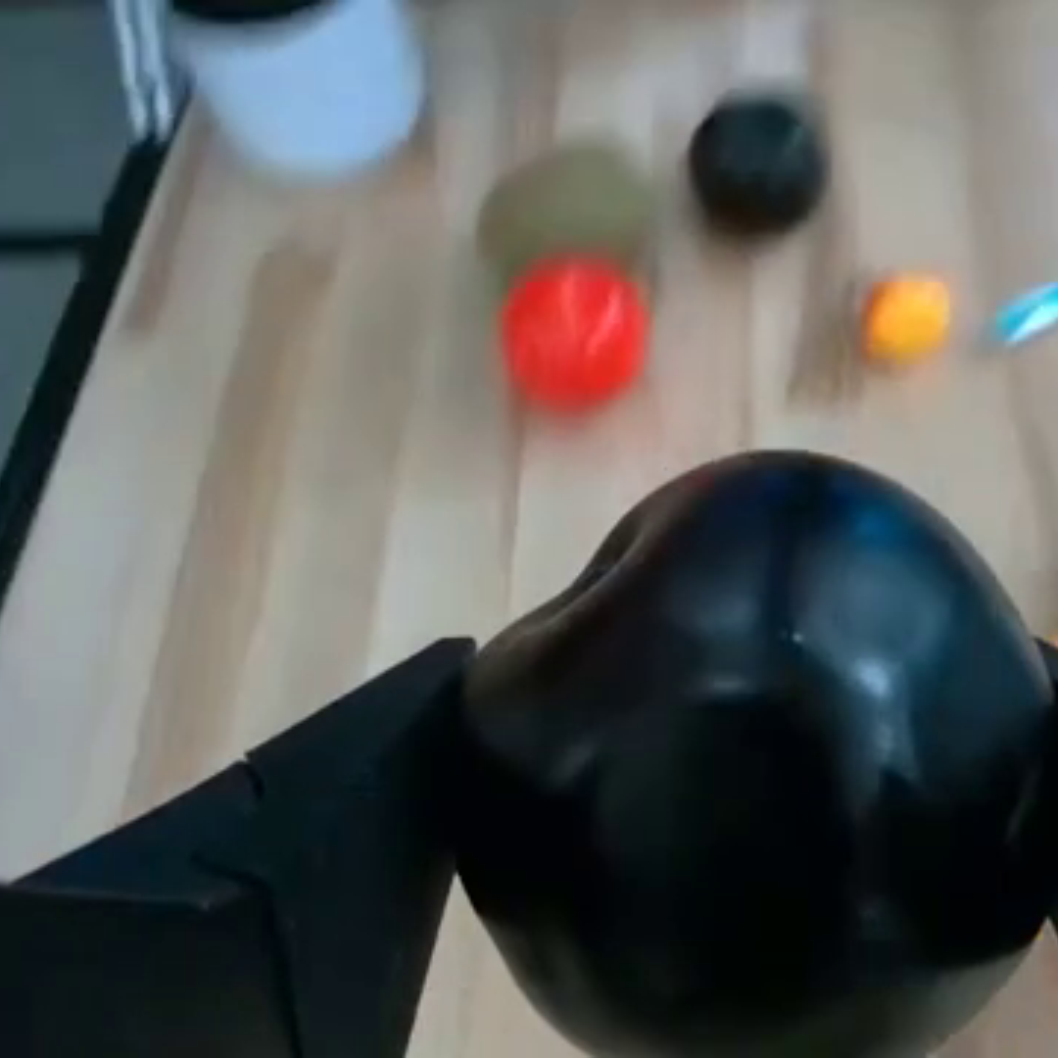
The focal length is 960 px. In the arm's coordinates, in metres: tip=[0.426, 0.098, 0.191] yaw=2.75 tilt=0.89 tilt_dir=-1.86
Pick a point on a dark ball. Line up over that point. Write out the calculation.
Dark ball: at (753, 747)
Where the gripper would land: (757, 689)
Offset right in the image ~ 0.000 m
Offset up in the image ~ -0.016 m
Image right, in the arm's axes = (cos(yaw), sin(yaw)) = (cos(2.75), sin(2.75)) = (-0.924, 0.382)
Image up, in the arm's axes = (-sin(yaw), cos(yaw)) = (-0.382, -0.924)
Move = offset right * image right + offset up * image up = 0.000 * (-0.924, 0.382) + (-0.016) * (-0.382, -0.924) = (0.006, 0.015) m
Goal = tip + move = (0.426, 0.098) + (0.006, 0.015) = (0.432, 0.113) m
Length of the move = sqrt(0.006**2 + 0.015**2) = 0.016 m
Lined up to begin with (within 0.02 m)? 0.016 < 0.02, so yes
